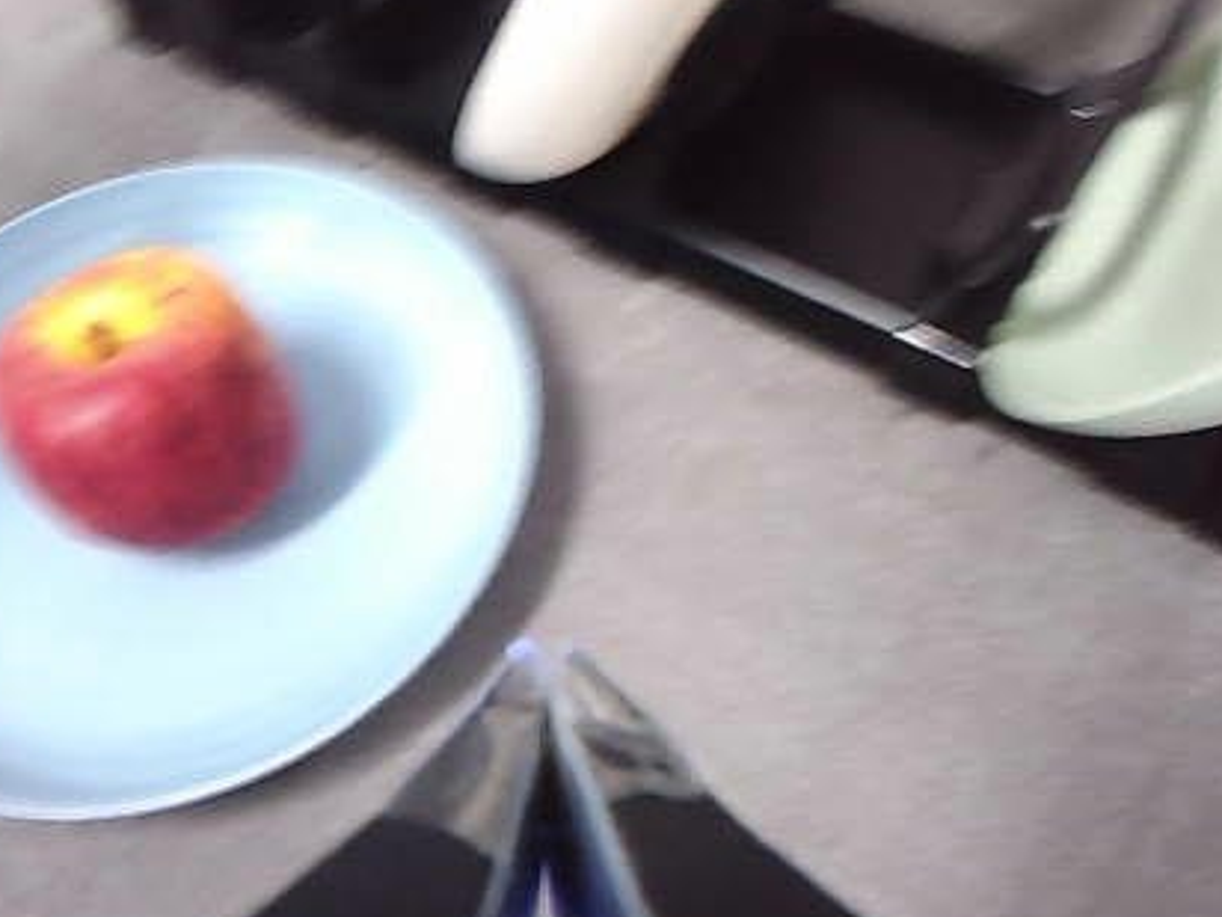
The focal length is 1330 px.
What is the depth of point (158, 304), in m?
0.320
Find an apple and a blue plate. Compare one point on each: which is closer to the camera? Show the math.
Apple: at (140, 402), depth ≈ 30.7 cm
Blue plate: at (13, 663), depth ≈ 34.3 cm
Depths: 30.7 < 34.3
Closer to the camera: apple
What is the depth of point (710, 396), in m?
0.377
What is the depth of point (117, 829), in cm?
32.4
